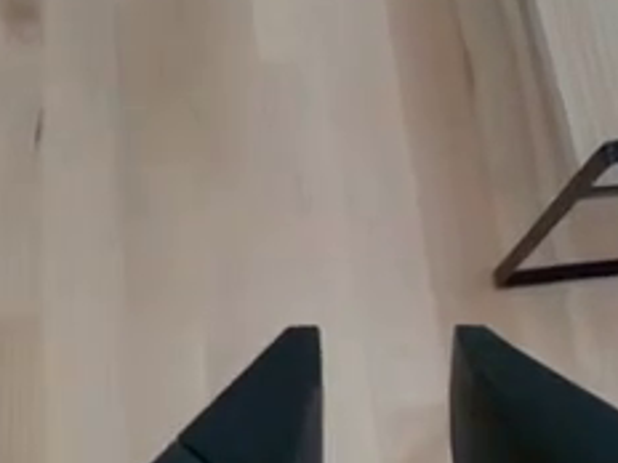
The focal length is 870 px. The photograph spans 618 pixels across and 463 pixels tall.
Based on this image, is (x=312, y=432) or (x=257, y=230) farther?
(x=257, y=230)

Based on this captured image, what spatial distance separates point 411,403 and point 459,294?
0.075m

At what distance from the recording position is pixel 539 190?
22.01 inches

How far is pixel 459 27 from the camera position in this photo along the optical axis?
59.9cm

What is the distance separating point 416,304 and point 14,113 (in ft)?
0.938

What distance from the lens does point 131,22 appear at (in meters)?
0.582

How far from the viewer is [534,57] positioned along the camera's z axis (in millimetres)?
595

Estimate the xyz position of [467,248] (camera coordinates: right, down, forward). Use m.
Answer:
(0.099, 0.011, 0.541)

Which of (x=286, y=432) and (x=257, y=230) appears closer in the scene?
(x=286, y=432)

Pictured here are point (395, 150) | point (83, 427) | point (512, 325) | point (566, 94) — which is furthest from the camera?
point (395, 150)

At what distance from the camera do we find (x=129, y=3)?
0.587 meters

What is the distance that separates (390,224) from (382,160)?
45 mm

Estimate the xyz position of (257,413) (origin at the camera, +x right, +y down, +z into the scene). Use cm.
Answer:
(-0.5, 1.7, 7.8)

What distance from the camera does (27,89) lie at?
1.832ft

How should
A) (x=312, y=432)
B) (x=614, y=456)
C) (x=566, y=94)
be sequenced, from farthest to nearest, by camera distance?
(x=566, y=94), (x=312, y=432), (x=614, y=456)

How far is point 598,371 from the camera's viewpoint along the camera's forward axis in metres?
0.519

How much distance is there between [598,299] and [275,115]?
9.29 inches

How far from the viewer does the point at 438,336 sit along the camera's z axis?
520 millimetres

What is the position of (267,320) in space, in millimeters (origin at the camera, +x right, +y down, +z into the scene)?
(-25, 53, 516)

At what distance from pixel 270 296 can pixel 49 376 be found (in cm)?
13.7

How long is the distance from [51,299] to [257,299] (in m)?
0.123

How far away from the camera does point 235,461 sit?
0.069m
